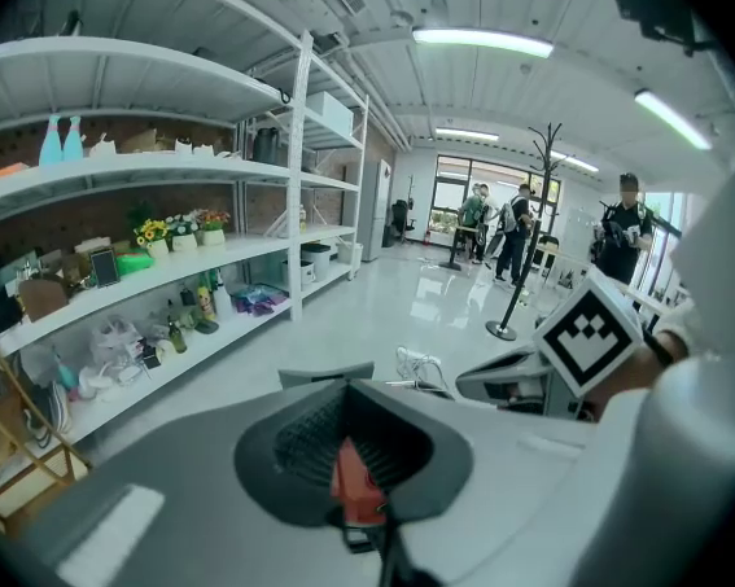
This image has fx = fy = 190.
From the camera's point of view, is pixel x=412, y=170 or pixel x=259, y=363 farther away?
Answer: Pixel x=412, y=170 is further away.
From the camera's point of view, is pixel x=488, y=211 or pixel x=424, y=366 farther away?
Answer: Pixel x=488, y=211 is further away.
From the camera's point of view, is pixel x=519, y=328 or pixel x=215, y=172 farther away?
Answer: Pixel x=519, y=328 is further away.
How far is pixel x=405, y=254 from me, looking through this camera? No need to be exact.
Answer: Roughly 3.8 metres.
